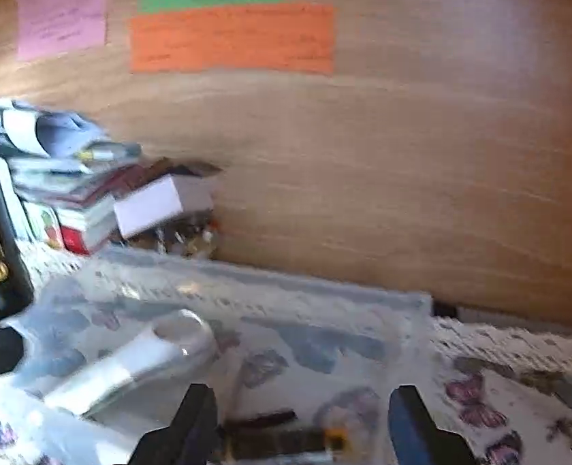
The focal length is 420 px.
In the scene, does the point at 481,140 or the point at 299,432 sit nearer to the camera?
the point at 299,432

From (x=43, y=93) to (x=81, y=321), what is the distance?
0.29m

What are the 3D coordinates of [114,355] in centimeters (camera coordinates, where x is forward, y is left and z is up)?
(26.7, 12.1, -8.2)

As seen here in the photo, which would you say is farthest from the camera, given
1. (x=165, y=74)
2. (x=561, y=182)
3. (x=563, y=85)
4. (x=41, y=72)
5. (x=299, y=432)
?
(x=41, y=72)

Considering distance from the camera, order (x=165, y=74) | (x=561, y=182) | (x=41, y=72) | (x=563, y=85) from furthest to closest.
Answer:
(x=41, y=72) > (x=165, y=74) > (x=561, y=182) > (x=563, y=85)

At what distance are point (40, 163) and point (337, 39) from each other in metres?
0.29

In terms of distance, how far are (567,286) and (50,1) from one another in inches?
24.80

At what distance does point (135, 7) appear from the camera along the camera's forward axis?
0.36 m

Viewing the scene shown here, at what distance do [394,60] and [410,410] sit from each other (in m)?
0.30

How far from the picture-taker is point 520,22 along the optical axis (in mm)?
272

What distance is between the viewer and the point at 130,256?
321 millimetres

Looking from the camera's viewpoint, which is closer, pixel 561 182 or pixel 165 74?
pixel 561 182

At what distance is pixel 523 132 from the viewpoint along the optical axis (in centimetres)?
31.0

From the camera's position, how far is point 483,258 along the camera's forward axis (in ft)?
1.21

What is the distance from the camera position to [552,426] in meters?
0.23

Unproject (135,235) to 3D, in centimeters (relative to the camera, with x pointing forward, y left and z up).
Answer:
(37.9, 14.1, 0.0)

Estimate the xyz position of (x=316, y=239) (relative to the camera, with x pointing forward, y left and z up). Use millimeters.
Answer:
(413, -30, -7)

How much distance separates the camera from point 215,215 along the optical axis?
433 mm

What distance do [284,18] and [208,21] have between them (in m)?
0.07

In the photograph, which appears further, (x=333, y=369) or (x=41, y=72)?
(x=41, y=72)

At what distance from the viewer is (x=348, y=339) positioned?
1.069 feet

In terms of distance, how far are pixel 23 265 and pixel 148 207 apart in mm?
149

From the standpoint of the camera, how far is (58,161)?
351mm
